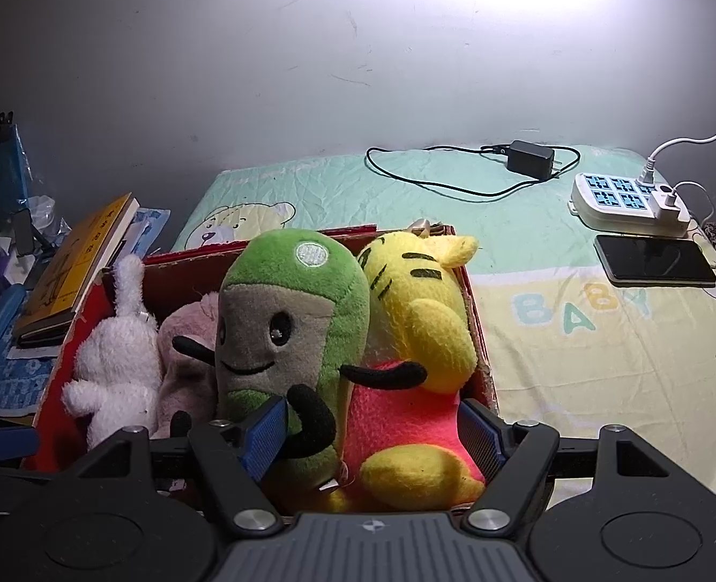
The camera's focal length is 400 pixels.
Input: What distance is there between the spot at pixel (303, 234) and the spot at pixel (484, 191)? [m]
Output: 0.404 metres
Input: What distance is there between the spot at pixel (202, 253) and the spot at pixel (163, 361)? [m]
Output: 0.086 metres
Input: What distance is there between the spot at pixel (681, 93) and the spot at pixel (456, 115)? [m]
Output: 0.437 metres
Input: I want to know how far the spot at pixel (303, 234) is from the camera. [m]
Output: 0.186 metres
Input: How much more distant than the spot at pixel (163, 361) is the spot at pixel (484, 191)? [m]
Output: 0.257 metres
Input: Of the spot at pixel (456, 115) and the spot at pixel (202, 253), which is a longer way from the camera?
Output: The spot at pixel (456, 115)
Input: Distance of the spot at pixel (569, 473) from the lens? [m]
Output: 0.081 metres
